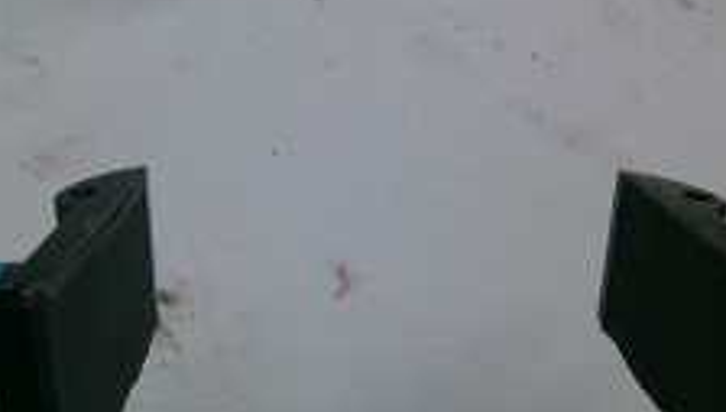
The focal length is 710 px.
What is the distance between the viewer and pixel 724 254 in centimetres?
8.3

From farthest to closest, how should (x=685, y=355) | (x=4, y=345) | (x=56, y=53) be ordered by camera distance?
(x=56, y=53) → (x=685, y=355) → (x=4, y=345)

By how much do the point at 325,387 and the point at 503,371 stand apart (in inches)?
1.77

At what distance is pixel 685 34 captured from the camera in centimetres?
27.1

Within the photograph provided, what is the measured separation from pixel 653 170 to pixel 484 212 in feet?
0.188

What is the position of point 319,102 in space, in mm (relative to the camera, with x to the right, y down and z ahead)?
(-15, -36, 242)

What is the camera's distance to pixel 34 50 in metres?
0.256

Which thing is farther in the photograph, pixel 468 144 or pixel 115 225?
pixel 468 144

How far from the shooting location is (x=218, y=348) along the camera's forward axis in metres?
0.181

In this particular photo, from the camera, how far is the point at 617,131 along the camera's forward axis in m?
0.237

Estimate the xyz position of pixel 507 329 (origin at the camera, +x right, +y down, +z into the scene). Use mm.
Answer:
(37, 32, 188)

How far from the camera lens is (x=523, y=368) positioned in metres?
0.182

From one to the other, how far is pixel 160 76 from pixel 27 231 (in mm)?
76

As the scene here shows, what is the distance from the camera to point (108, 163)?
0.724ft

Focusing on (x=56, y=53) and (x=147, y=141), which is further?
(x=56, y=53)

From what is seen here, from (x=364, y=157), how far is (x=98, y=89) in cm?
9.9

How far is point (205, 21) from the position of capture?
0.270 m

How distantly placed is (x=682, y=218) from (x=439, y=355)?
0.331 feet

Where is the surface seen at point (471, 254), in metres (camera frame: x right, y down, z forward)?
(0.030, 0.014, 0.203)

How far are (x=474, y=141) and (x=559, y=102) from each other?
3.6 cm

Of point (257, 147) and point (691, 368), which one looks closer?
point (691, 368)

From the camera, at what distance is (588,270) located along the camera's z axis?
20.1 centimetres

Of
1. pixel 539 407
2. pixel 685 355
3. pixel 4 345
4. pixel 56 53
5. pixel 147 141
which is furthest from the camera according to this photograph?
pixel 56 53
